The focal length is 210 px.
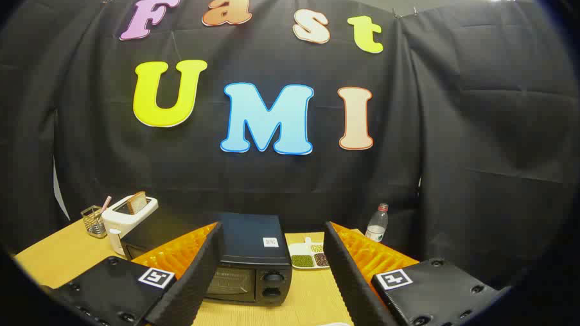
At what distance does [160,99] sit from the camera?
65.8cm

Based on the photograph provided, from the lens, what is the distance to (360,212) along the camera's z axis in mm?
891

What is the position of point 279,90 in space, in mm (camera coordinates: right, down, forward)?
(-41, -319, 748)

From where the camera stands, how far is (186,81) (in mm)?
667

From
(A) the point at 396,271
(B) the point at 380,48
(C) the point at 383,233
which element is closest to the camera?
(A) the point at 396,271

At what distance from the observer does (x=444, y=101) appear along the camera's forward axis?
2.169 feet

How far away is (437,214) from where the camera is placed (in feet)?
2.291

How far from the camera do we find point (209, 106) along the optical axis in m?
0.706

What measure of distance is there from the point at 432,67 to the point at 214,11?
1.045 meters

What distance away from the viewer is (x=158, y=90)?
651 millimetres

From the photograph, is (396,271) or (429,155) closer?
(396,271)

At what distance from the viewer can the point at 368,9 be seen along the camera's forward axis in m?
0.744

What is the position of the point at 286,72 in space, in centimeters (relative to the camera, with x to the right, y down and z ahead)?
(-1.0, -40.6, 74.4)

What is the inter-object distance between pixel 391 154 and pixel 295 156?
0.434 meters

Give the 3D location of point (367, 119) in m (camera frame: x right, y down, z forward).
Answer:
(0.339, -0.210, 0.832)

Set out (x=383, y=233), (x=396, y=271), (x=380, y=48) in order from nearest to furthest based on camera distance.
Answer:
1. (x=396, y=271)
2. (x=383, y=233)
3. (x=380, y=48)

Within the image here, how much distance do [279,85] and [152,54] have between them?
23.34 inches

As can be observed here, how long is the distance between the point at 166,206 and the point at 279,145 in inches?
21.84

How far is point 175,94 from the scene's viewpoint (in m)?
0.670

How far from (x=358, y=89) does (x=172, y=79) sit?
2.557 feet

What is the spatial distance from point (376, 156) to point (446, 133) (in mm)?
350

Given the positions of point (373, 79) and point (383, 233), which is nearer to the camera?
point (383, 233)
